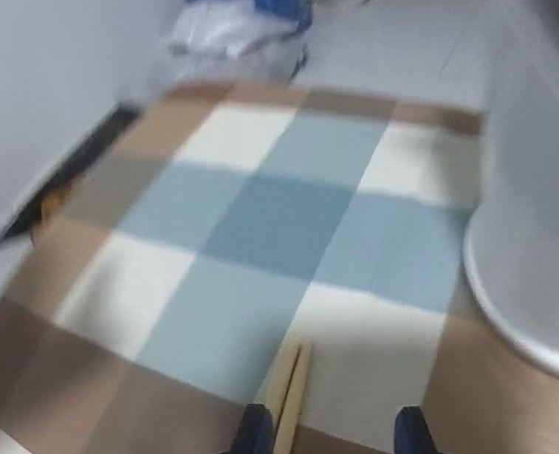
How far off is pixel (2, 385) from whoever took this picture? Use centimetres. Leave out the unit. 18.4
In this image, which is closer: pixel (373, 375) or pixel (230, 96)? pixel (373, 375)
From where this photo was taken, how far away is pixel (467, 63)? Use centimetres. Leave out the unit. 103.8
What is the distance between the camera and pixel (126, 416)? Use centimetres. Leave out the unit. 16.1
